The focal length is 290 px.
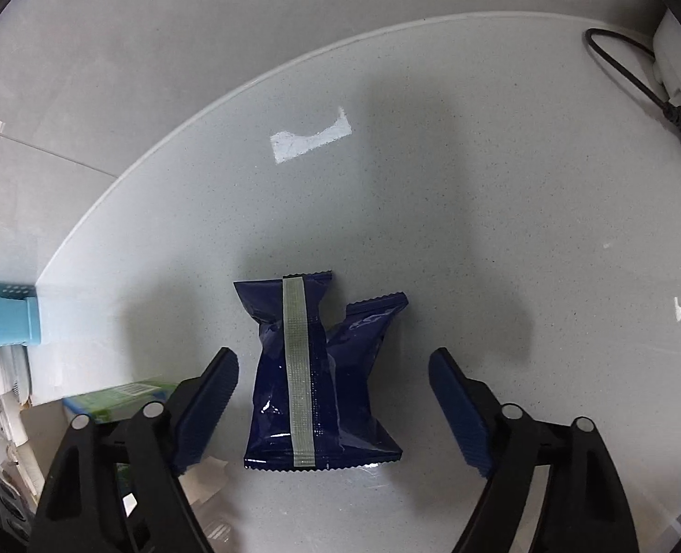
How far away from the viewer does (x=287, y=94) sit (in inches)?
5.74

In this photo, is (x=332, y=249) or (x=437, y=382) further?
(x=332, y=249)

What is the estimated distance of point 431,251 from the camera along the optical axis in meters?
0.12

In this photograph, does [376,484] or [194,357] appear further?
[194,357]

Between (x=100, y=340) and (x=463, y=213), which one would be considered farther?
(x=100, y=340)

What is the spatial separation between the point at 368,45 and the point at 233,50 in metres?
0.08

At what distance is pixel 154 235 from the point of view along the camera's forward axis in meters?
0.17

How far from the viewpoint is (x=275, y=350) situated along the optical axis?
0.352 feet

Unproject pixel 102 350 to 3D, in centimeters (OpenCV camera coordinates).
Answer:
(-21.2, 6.6, 18.2)

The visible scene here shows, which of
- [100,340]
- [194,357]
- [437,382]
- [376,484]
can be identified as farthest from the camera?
[100,340]

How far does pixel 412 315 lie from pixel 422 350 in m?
0.02

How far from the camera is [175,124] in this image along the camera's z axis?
0.16m

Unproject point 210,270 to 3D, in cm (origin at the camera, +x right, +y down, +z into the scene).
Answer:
(-7.4, -0.4, 15.1)

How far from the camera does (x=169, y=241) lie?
162 mm

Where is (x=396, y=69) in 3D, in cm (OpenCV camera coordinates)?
(3.3, -11.9, 13.0)

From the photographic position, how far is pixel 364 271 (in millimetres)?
130

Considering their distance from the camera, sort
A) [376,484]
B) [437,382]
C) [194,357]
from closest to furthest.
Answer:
1. [437,382]
2. [376,484]
3. [194,357]

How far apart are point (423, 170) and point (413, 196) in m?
0.01

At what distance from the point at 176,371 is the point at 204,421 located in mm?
101

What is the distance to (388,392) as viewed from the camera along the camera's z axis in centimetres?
12.4

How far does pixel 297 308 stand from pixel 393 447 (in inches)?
2.82

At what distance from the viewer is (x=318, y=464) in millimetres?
97

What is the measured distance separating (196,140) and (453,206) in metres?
0.17
